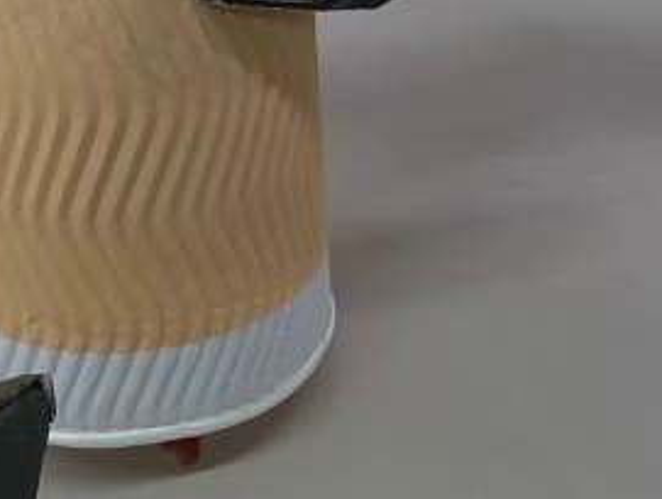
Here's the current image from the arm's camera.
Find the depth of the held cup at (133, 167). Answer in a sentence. That's 6.2 inches.
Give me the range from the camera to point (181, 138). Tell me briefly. Close to 6.2 inches.
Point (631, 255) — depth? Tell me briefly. 9.7 inches from the camera.
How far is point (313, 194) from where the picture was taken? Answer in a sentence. It's about 7.3 inches away.
